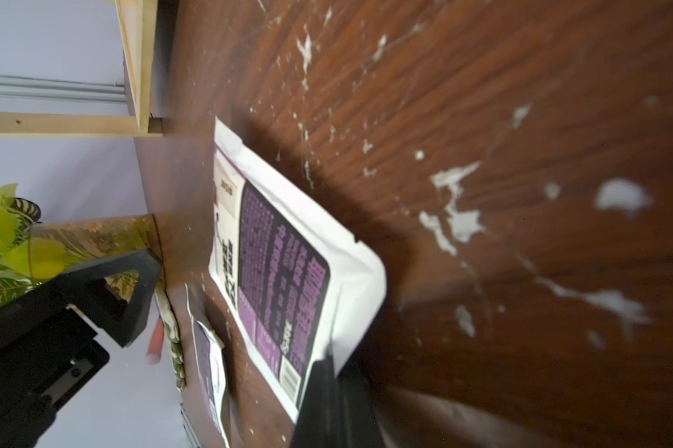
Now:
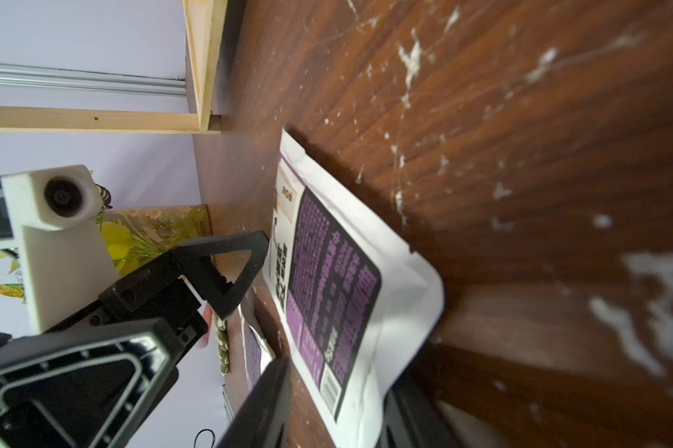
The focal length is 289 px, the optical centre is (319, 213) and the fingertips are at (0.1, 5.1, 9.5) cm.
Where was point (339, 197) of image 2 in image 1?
[278, 187]
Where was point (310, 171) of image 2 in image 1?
[249, 162]
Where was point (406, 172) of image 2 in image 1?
[309, 144]
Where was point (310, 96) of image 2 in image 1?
[237, 88]
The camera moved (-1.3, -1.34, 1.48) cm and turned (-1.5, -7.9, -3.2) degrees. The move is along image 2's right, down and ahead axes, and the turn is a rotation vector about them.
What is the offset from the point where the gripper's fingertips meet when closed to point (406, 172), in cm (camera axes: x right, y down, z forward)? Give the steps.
In image 1: (309, 144)
Lens distortion: small
Corrected for the turn = (309, 144) rotated by (1.5, 7.9, 3.2) degrees = (353, 136)
Disparity in x = 353 − 406 = -53 px
Pixels from centre = 353 − 319 = 34 px
Depth = (focal length × move right − pixels from centre × move ahead) / disparity = (289 × (-1.3) − 34 × 1.48) / (-53) = (-375.7 − 50.32) / (-53) = -426.02 / (-53) = 8.0 cm
Right of the camera = (x − centre x) × depth / focal length = (406 − 319) × 8.0 / 289 = 2.4 cm
Down from the camera = (y − centre y) × depth / focal length = (172 − 213) × 8.0 / 289 = -1.1 cm
From the fingertips = (right, down, depth) − fingertips = (2.4, -1.1, 8.0) − (0.1, 5.1, 9.5) = (2.3, -6.2, -1.5) cm
Between the fingers? no
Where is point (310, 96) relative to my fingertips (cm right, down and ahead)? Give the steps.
In image 1: (237, 88)
Lens distortion: small
Corrected for the turn = (237, 88) rotated by (1.5, 7.9, 3.2) degrees = (285, 79)
Disparity in x = 285 − 310 = -25 px
Pixels from centre = 285 − 319 = -34 px
Depth = (focal length × move right − pixels from centre × move ahead) / disparity = (289 × (-1.3) − (-34) × 1.48) / (-25) = (-375.7 − (-50.32)) / (-25) = -325.38 / (-25) = 13.0 cm
Right of the camera ≈ -0.4 cm
Down from the camera ≈ -5.0 cm
From the fingertips = (right, down, depth) − fingertips = (-0.4, -5.0, 13.0) − (0.1, 5.1, 9.5) = (-0.5, -10.1, 3.5) cm
Between the fingers? no
